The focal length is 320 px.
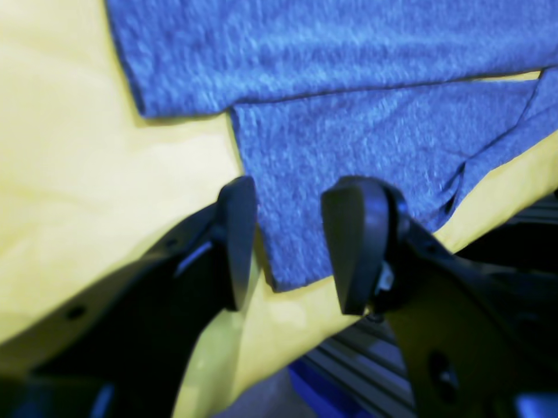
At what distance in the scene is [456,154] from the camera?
26.2 centimetres

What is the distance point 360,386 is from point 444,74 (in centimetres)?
31.0

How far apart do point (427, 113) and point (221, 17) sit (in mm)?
169

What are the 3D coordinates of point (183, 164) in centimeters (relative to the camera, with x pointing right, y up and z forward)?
(-4.7, 2.3, 16.4)

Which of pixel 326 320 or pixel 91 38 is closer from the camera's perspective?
pixel 91 38

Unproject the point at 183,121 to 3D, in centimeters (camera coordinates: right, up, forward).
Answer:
(-4.7, 4.4, 16.4)

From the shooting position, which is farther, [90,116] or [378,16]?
[378,16]

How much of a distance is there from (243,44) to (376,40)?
9.6 centimetres

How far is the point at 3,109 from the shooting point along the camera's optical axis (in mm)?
129

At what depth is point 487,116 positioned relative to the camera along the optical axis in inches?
10.98

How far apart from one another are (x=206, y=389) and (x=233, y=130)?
0.137m

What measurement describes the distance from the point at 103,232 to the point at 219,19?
0.118 metres

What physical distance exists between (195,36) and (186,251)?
12.4 cm

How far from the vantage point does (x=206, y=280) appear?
91 millimetres

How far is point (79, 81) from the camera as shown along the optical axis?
14.2 centimetres

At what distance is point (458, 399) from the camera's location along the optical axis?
2.50 inches

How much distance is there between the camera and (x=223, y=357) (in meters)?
0.170

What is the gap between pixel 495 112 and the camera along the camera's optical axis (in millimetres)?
286

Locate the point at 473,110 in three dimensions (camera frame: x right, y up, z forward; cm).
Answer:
(17.5, 8.9, 26.9)

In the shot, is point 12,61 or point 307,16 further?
point 307,16

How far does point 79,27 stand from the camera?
139 mm
